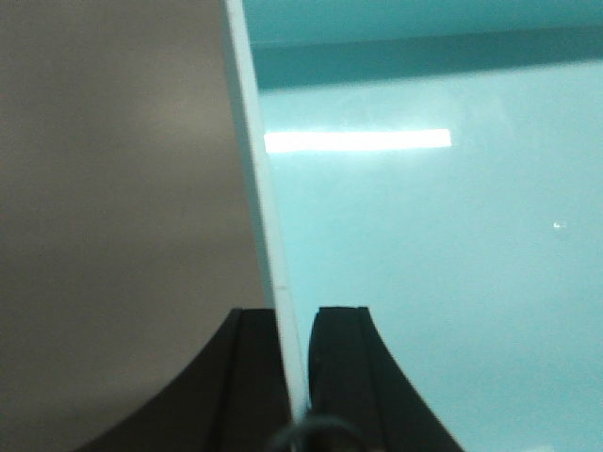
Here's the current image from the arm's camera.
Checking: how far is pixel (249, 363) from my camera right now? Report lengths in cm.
8.7 centimetres
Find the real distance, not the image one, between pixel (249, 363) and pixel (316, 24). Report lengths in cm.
17.0 centimetres
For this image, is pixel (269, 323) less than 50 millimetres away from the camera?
Nope
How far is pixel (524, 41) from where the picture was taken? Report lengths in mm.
252 millimetres
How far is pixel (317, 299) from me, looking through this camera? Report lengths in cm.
19.3 centimetres
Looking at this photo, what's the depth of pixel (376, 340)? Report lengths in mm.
94 millimetres
